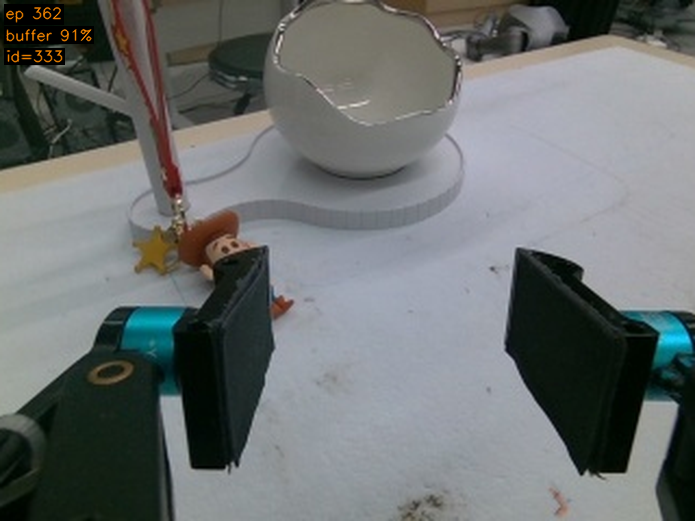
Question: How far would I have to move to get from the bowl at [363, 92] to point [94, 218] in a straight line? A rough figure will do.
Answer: Roughly 219 mm.

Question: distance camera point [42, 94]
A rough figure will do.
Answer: Roughly 1341 mm.

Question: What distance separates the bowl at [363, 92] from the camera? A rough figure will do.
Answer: Roughly 371 mm.

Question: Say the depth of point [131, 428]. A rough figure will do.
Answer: Roughly 55 mm.

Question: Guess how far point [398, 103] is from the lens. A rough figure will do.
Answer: Roughly 361 mm.

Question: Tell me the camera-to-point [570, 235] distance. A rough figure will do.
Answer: Roughly 323 mm.

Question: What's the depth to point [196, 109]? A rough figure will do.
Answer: Roughly 1965 mm.

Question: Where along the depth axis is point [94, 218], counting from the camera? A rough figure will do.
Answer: Roughly 314 mm.

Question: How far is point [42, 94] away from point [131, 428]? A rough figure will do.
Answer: Roughly 1626 mm.

